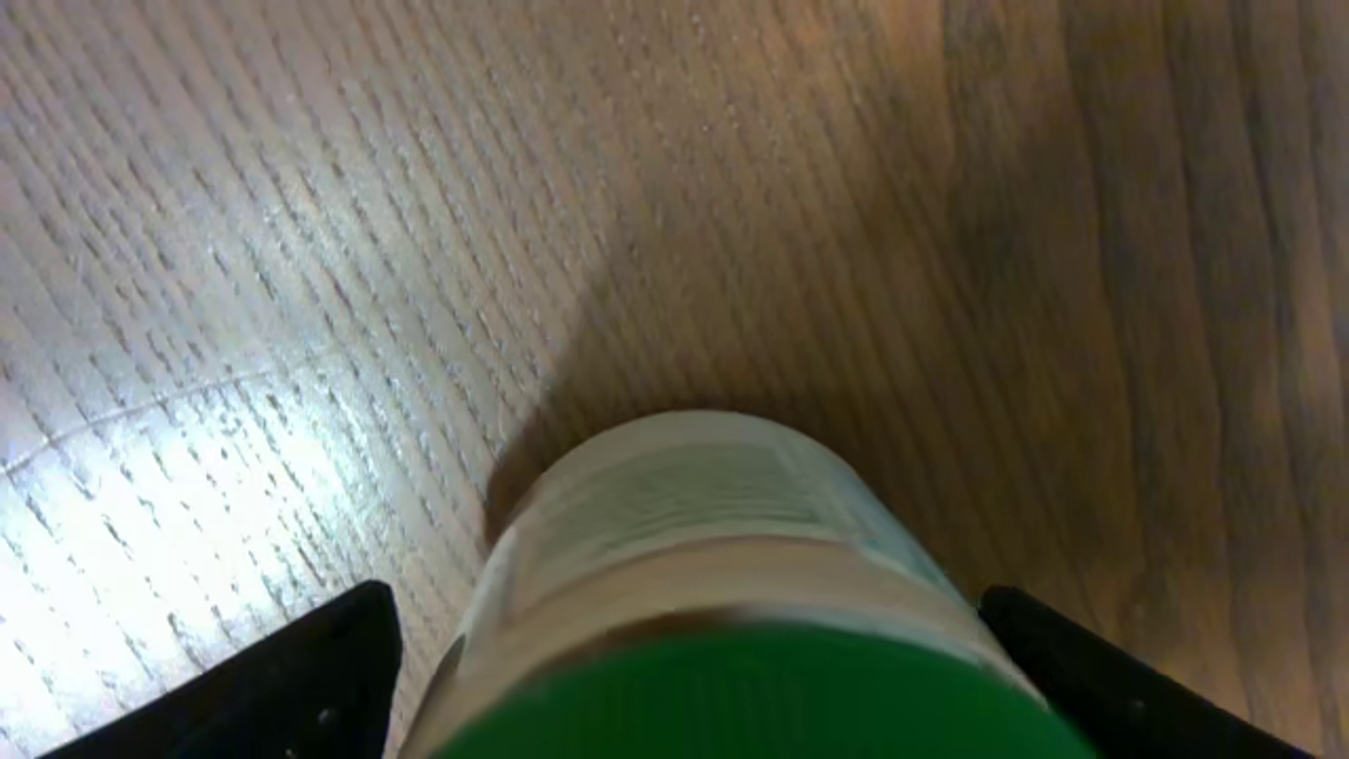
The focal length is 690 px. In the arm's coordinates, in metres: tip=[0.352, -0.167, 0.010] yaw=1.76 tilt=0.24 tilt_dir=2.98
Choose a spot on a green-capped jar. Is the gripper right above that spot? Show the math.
Green-capped jar: at (696, 496)
Spot straight below the gripper: (662, 551)
Gap right in the picture ~ 0.001 m
Gap up in the picture ~ 0.022 m
Picture right, in the arm's axes = (cos(yaw), sin(yaw)) = (cos(1.76), sin(1.76)) = (-0.188, 0.982)
Picture up, in the arm's axes = (-sin(yaw), cos(yaw)) = (-0.982, -0.188)
Move = gap right * picture right + gap up * picture up = 0.001 * (-0.188, 0.982) + 0.022 * (-0.982, -0.188) = (-0.022, -0.003) m
New position = tip + move = (0.352, -0.167) + (-0.022, -0.003) = (0.330, -0.170) m
Length of the move = sqrt((-0.022)**2 + (-0.003)**2) = 0.022 m
Lined up (within 0.02 m)? 0.022 >= 0.02, so no
